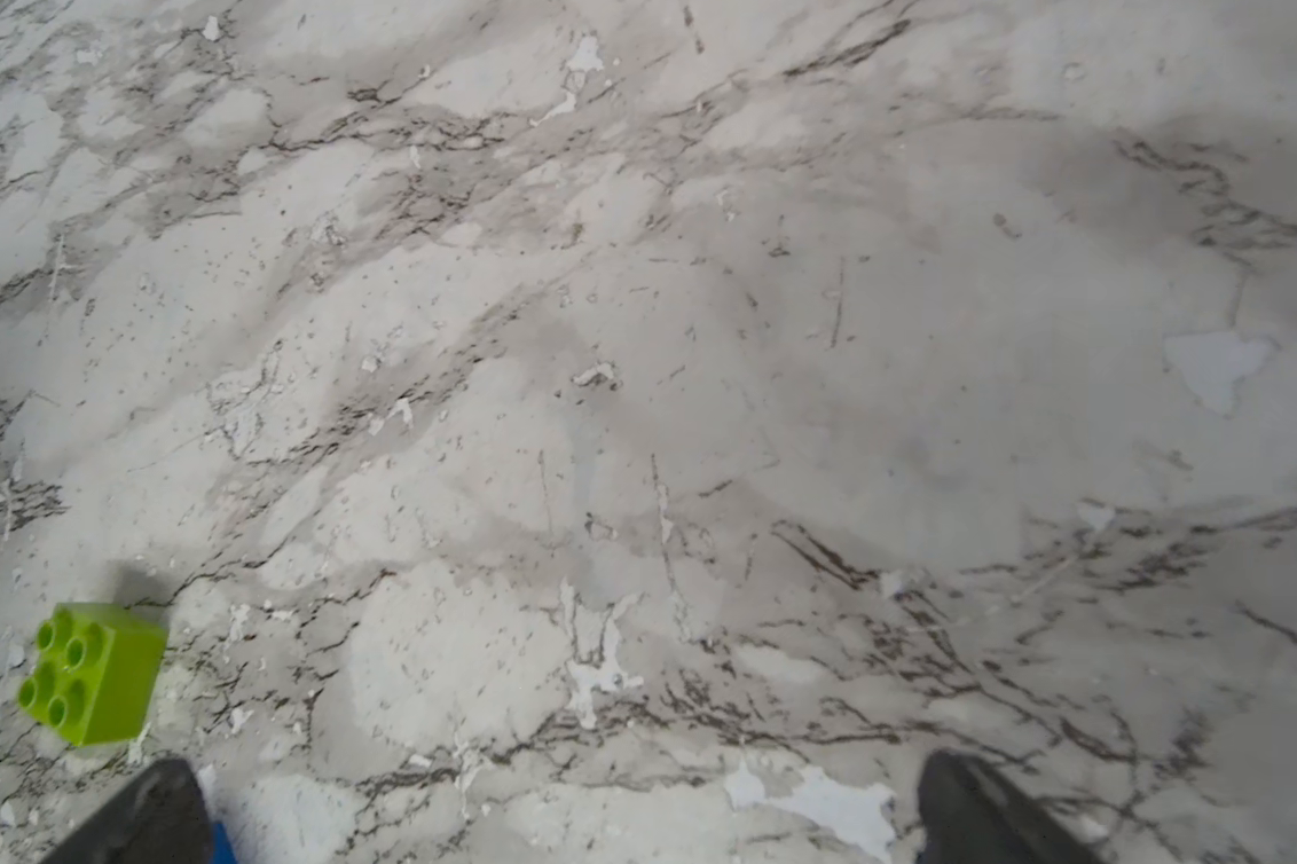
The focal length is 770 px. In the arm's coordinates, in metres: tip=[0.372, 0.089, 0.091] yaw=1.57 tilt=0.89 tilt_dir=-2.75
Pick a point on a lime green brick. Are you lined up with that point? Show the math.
Lime green brick: at (99, 653)
Spot straight below the gripper: (713, 746)
Gap right in the picture ≈ -0.178 m
Gap up in the picture ≈ 0.018 m
Picture right, in the arm's axes = (cos(yaw), sin(yaw)) = (cos(1.57), sin(1.57)) = (0.001, 1.000)
Picture up, in the arm's axes = (-sin(yaw), cos(yaw)) = (-1.000, 0.001)
Move = gap right × picture right + gap up × picture up = -0.178 × (0.001, 1.000) + 0.018 × (-1.000, 0.001) = (-0.018, -0.178) m
New position = tip + move = (0.372, 0.089) + (-0.018, -0.178) = (0.354, -0.089) m
Length of the move = √((-0.018)² + (-0.178)²) = 0.179 m
Lined up (within 0.02 m)? 0.179 ≥ 0.02, so no
